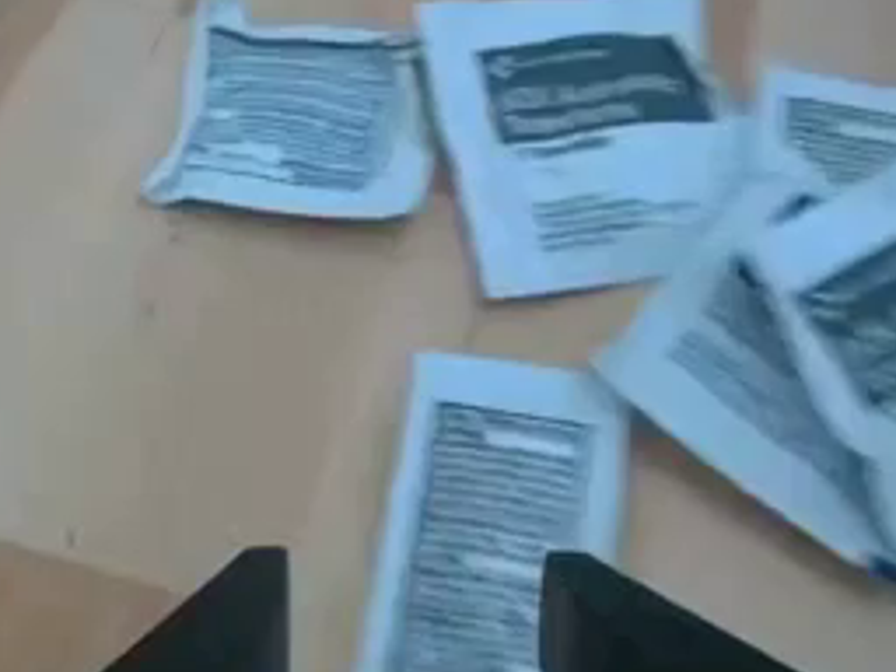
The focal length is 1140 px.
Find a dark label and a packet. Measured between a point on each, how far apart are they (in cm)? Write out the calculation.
Dark label: at (575, 85), depth ≈ 18.6 cm
Packet: at (302, 138), depth ≈ 18.5 cm
Gap across the image ≈ 4.6 cm
Depth gap = 18.6 - 18.5 = 0.1 cm
Distance = sqrt(gap across the image^2 + depth gap^2) = sqrt(4.6^2 + 0.1^2) = 4.6 cm
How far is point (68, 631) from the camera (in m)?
0.152
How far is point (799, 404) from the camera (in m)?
0.156
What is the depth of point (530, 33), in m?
0.192
